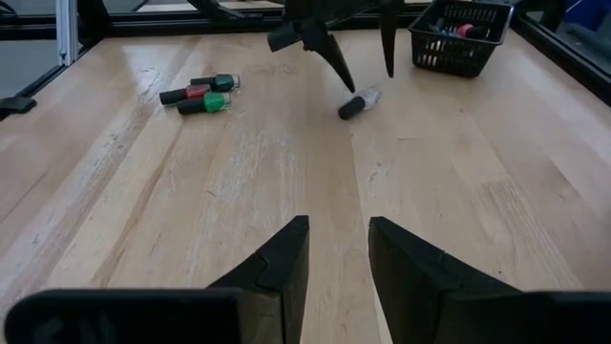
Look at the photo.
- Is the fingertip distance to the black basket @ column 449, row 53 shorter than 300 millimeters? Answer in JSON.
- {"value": false}
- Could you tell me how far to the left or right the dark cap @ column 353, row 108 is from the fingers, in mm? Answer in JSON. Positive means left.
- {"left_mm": -39}
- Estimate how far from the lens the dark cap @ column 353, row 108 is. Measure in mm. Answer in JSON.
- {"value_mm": 344}
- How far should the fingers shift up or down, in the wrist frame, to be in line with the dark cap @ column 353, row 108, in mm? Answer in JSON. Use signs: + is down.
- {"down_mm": -3}
